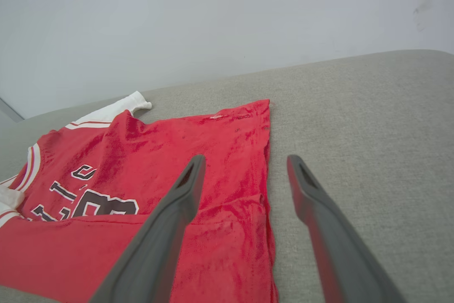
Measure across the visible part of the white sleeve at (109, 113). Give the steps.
Actual size ≈ 13.5 cm
Opposite edges: (73, 129), (145, 99)
Size in the image = √((145 − 73)² + (129 − 99)²) = 78 px
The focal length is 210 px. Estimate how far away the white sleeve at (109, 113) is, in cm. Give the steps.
Distance = focal length × actual size ÷ size in the image = 210 × 13.5 ÷ 78 = 36.3 cm
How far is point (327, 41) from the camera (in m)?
0.521
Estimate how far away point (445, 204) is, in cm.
16.5
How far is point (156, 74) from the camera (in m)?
0.622
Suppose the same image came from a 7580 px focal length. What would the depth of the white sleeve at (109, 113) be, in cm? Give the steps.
Distance = focal length × actual size ÷ size in the image = 7580 × 13.5 ÷ 78 = 1311.9 cm
